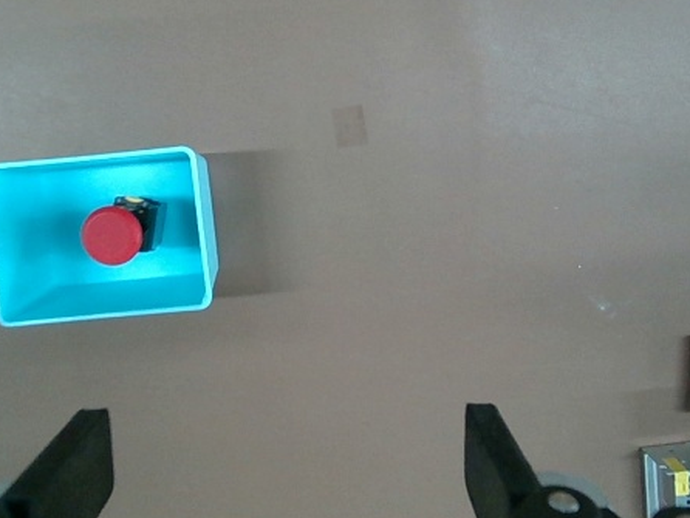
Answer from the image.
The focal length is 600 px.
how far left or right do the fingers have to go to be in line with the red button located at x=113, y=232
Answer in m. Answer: Left: 0.127 m.
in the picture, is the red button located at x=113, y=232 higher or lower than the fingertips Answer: Higher.
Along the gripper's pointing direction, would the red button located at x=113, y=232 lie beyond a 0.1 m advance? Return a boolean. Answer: True
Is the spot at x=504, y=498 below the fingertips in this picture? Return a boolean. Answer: True.
